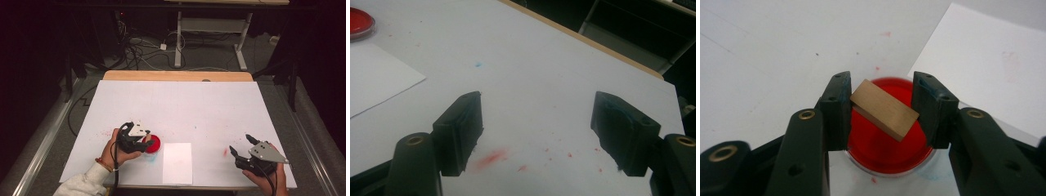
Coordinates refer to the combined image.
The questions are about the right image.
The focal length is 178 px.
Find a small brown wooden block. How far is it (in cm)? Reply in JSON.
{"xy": [885, 110], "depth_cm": 8.6}
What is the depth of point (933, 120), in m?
0.07
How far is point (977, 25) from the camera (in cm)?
18.0
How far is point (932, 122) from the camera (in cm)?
7.7
